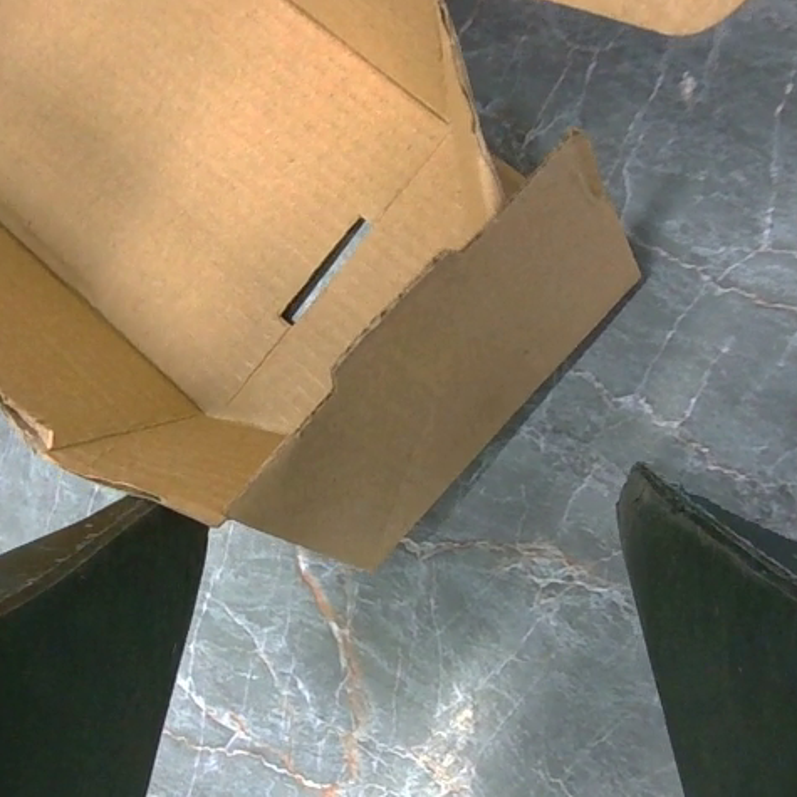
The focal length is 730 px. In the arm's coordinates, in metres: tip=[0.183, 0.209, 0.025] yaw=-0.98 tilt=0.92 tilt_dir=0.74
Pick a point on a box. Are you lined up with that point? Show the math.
Box: at (178, 205)
Going straight down, the gripper lands at: (411, 478)
Error right in the image: about -0.061 m
Error up in the image: about 0.064 m
Image right, in the arm's axes = (cos(yaw), sin(yaw)) = (cos(-0.98), sin(-0.98)) = (0.557, -0.830)
Image up, in the arm's axes = (-sin(yaw), cos(yaw)) = (0.830, 0.557)
Move = error right * image right + error up * image up = -0.061 * (0.557, -0.830) + 0.064 * (0.830, 0.557) = (0.019, 0.086) m
Target = tip + move = (0.183, 0.209) + (0.019, 0.086) = (0.202, 0.295) m
Distance to move = sqrt(0.019^2 + 0.086^2) = 0.088 m
Lined up (within 0.02 m)? 0.088 >= 0.02, so no
